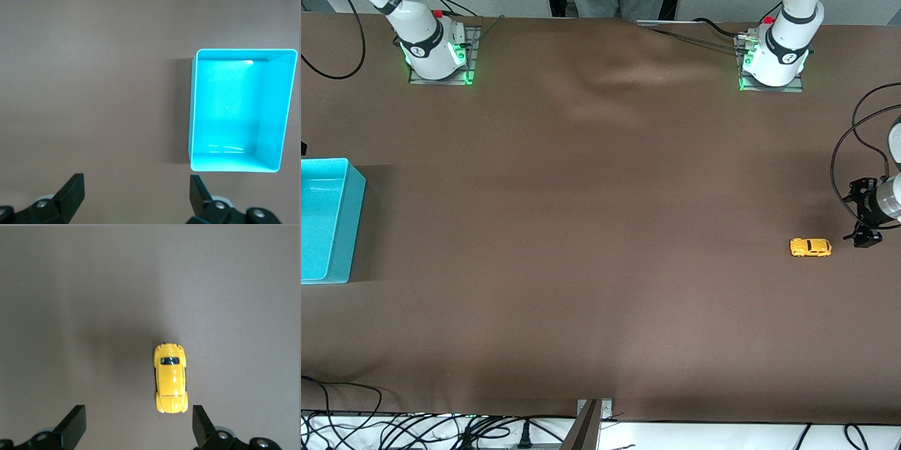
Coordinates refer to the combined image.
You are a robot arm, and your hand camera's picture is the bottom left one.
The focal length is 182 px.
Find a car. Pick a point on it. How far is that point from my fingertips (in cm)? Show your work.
Where the fingertips would meet: pixel (139, 408), depth ≈ 16.4 cm
Car: pixel (170, 377), depth ≈ 25.0 cm
Forward = object depth - fingertip depth = 25.0 - 16.4 = 8.6 cm
Right of the fingertips ≈ 3.7 cm
Down from the fingertips ≈ -1.1 cm
Straight-line distance = sqrt(forward^2 + right^2 + down^2) = sqrt(8.6^2 + 3.7^2 + (-1.1)^2) = 9.4 cm
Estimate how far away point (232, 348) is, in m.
0.269
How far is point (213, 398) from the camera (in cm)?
28.1
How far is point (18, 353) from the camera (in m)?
0.297
